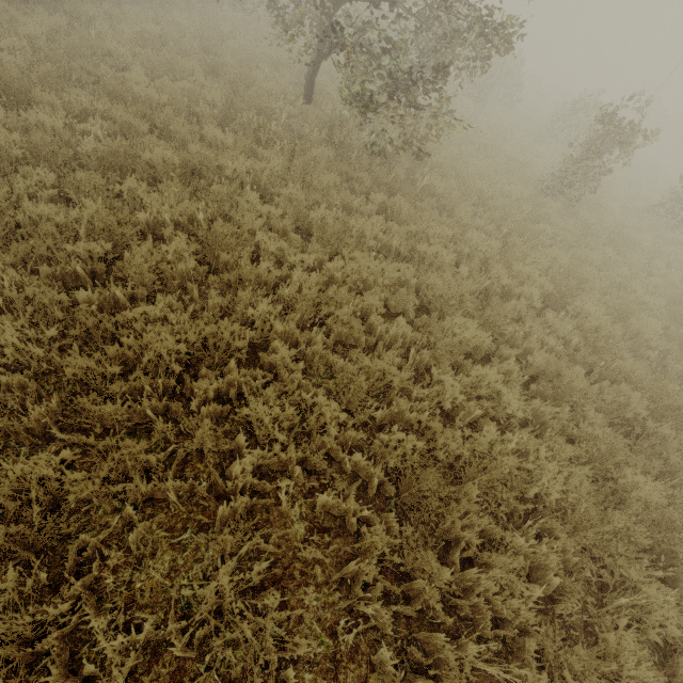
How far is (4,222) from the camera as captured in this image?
394cm

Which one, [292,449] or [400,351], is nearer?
[292,449]

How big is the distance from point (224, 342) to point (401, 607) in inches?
114

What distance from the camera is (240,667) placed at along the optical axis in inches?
93.1

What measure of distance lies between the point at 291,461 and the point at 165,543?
114 centimetres

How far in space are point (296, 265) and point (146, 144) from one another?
3.31m

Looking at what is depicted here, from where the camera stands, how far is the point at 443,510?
2949 mm

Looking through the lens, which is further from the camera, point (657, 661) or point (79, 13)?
point (79, 13)

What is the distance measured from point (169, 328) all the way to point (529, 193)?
10.6 metres

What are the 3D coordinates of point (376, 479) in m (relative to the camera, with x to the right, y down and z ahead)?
(0.33, 1.30, 3.21)

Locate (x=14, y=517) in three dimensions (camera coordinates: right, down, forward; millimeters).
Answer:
(-2163, 1161, 2258)

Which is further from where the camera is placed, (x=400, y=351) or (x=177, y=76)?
(x=177, y=76)

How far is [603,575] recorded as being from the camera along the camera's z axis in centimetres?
354

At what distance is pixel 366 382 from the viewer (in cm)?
375

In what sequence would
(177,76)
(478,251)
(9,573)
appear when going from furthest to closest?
(177,76)
(478,251)
(9,573)

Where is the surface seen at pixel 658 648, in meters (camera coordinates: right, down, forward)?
(3.04, 2.93, 3.27)

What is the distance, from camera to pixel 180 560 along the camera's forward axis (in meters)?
2.65

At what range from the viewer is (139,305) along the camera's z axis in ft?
13.1

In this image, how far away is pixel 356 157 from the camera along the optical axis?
7828 millimetres

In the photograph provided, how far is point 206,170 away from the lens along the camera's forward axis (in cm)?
603

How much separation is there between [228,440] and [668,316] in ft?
32.0

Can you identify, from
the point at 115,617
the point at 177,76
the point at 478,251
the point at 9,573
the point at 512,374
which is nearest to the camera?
the point at 9,573
